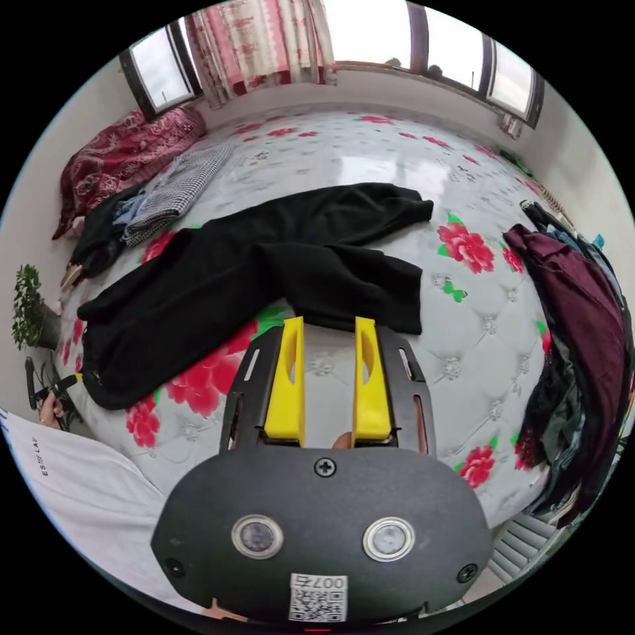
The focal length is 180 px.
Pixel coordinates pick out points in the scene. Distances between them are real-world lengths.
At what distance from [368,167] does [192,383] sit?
0.628 meters

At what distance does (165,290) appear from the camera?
0.973ft

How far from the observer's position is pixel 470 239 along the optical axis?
0.289 m

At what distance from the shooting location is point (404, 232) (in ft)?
0.980

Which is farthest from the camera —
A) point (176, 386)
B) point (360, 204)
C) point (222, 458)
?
point (360, 204)

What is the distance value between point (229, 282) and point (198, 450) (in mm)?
266

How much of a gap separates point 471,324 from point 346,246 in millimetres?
232

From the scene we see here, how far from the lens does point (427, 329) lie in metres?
0.238

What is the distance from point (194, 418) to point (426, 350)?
1.150ft

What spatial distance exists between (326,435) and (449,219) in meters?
0.473

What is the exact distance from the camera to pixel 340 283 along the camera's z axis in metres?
0.233

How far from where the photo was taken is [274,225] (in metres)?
0.316

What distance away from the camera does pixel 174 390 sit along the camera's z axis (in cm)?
23.5

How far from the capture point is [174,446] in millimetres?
204

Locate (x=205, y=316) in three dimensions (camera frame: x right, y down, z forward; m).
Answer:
(-0.179, -0.012, 0.261)

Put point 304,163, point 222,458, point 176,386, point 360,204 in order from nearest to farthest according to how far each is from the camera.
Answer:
point 222,458, point 176,386, point 360,204, point 304,163

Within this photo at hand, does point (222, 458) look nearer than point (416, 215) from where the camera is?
Yes

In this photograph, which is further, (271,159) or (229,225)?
(271,159)

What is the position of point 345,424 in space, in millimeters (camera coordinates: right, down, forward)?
(33, 122, 206)

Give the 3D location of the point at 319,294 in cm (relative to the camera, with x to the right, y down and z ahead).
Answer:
(0.0, -3.8, 23.6)

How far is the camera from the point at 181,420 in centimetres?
21.9

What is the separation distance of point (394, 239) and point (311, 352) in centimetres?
24.2

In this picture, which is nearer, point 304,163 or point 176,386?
point 176,386
